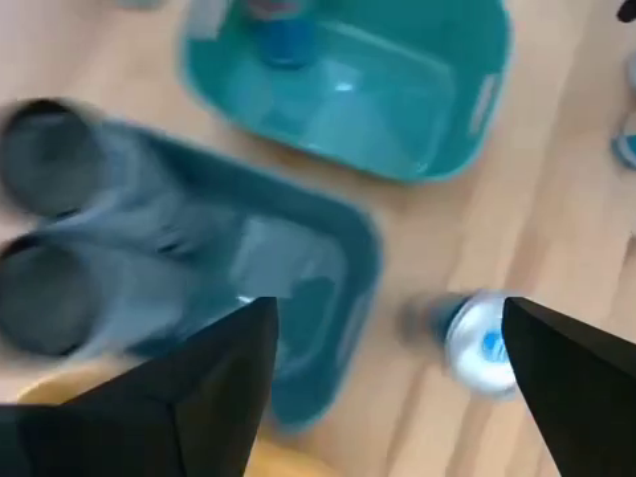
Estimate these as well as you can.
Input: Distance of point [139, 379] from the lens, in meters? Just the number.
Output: 0.067
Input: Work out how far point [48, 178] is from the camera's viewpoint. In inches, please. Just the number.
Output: 7.6
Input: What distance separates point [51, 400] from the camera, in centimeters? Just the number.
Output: 26.8
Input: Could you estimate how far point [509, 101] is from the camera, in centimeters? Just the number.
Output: 35.8
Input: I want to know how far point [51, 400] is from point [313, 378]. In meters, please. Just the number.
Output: 0.162
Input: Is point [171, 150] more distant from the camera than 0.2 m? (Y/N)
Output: Y
